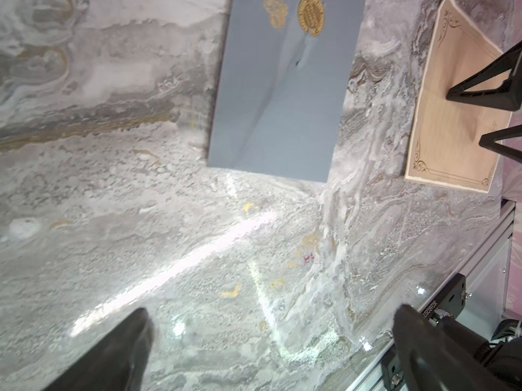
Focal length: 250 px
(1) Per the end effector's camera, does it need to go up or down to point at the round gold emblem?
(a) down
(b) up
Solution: b
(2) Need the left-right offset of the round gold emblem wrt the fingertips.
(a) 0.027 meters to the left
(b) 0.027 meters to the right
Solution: b
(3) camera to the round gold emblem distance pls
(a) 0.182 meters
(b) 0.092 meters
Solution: a
